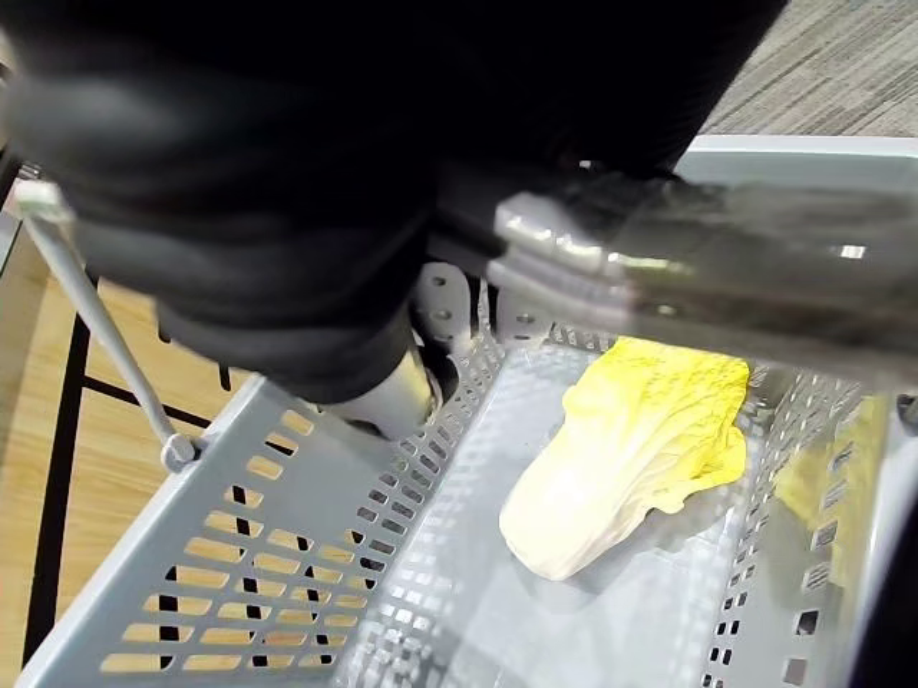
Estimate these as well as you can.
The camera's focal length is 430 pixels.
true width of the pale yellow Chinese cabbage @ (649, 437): 0.09m.
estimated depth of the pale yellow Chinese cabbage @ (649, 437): 0.24m.
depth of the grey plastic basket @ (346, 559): 0.28m.
